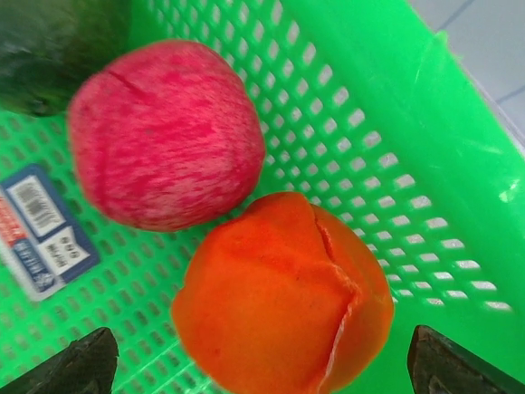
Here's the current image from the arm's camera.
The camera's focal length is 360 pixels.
Please report the distance between the lens and the green basket. A rough figure will do.
0.08 m
The pink-red apple less wide than 0.1 m?
yep
Compared to 0.1 m, is the orange fruit wider?
nope
What's the 3D distance the orange fruit at [284, 300] to the pink-red apple at [167, 136]? A rough figure will do.
0.06 m
